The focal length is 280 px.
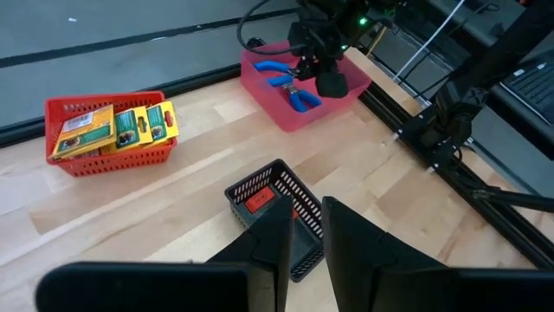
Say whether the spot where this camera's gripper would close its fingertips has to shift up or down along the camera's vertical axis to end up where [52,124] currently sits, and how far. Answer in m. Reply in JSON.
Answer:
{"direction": "up", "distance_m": 0.067}

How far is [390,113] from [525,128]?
1.632ft

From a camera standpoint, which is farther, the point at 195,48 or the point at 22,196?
the point at 195,48

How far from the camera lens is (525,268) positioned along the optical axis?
564mm

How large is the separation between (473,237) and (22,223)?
752mm

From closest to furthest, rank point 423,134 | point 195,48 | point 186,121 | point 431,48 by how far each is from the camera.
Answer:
point 186,121
point 423,134
point 431,48
point 195,48

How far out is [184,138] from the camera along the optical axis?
0.486 meters

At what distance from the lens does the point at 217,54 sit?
2093 mm

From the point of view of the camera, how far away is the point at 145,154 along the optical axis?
40.6cm

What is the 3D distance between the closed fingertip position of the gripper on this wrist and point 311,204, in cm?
33.5

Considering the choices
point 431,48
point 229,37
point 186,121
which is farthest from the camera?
point 229,37

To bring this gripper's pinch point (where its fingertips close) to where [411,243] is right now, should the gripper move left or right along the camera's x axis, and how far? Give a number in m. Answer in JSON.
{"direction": "right", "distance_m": 0.231}

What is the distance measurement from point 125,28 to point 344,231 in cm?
233.9

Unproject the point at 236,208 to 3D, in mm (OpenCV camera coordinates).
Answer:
(-60, 69, 390)

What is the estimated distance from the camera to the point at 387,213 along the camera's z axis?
1.742ft

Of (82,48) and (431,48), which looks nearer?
(431,48)

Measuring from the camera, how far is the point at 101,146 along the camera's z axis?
0.379m

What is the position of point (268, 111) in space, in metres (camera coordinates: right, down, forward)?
(-0.022, -0.098, 0.579)

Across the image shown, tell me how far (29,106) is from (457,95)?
72.21 inches

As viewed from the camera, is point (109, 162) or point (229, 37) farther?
point (229, 37)

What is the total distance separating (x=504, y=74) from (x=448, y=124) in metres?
0.125

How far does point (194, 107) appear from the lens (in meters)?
0.532

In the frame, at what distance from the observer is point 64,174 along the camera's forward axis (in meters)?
0.391

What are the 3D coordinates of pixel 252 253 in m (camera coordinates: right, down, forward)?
(-0.006, 0.021, 0.062)

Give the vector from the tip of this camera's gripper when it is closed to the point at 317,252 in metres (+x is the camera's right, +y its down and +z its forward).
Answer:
(0.046, 0.120, 0.308)

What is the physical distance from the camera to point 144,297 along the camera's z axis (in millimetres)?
36
